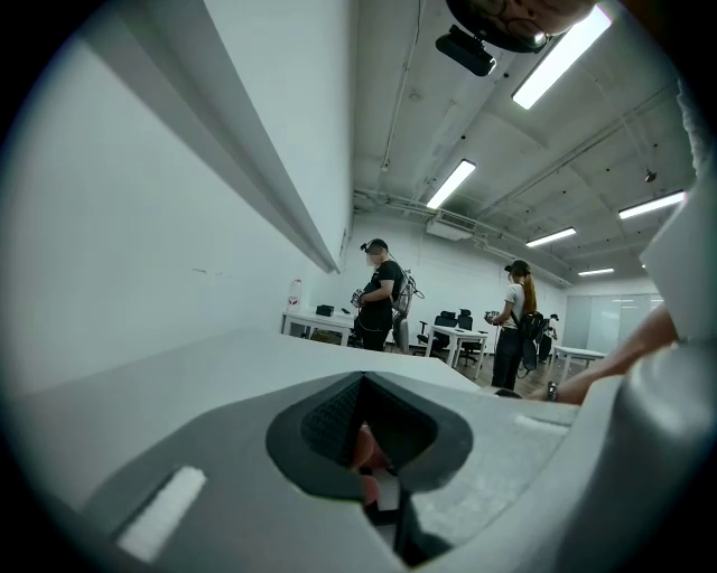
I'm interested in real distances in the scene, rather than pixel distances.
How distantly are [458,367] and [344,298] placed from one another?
267.3 cm

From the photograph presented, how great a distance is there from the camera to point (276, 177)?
0.673 meters

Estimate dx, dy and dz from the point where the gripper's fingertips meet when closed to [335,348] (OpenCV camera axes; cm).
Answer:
(-12.4, 22.8, 64.0)

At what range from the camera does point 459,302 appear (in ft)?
12.579

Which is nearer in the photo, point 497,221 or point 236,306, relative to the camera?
point 236,306

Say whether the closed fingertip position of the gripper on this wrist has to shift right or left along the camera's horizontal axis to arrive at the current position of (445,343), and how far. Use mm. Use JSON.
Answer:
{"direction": "right", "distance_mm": 1564}

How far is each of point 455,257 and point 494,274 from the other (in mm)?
1358

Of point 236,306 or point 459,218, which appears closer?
point 236,306

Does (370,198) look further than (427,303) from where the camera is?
No

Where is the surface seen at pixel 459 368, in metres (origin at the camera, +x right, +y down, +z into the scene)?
(1.767, 1.452, 2.609)

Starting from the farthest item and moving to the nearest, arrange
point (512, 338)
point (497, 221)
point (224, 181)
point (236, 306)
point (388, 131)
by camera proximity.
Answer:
point (497, 221) → point (388, 131) → point (512, 338) → point (236, 306) → point (224, 181)

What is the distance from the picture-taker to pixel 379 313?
58.00 inches

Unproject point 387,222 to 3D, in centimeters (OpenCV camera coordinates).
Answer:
(61.7, -154.9, 381.6)

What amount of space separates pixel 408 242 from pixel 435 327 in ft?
7.048

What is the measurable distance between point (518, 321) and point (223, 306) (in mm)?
2128

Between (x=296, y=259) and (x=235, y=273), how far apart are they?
2.526ft

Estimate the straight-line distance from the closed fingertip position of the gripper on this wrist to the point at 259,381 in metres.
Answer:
0.407

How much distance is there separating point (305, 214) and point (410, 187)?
2683mm

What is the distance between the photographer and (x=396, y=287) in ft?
4.845

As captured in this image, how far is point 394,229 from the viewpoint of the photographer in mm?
3821

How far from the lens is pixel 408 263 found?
380.6cm

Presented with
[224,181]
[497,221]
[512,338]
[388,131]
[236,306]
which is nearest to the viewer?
[224,181]

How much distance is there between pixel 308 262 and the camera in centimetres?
179.3

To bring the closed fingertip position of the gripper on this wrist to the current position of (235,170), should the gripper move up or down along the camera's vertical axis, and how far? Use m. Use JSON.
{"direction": "up", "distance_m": 0.529}

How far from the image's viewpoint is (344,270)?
12.232 feet

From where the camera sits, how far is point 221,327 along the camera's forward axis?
1.968 feet

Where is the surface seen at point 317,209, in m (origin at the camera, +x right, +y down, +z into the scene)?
(-0.326, -0.589, 1.191)
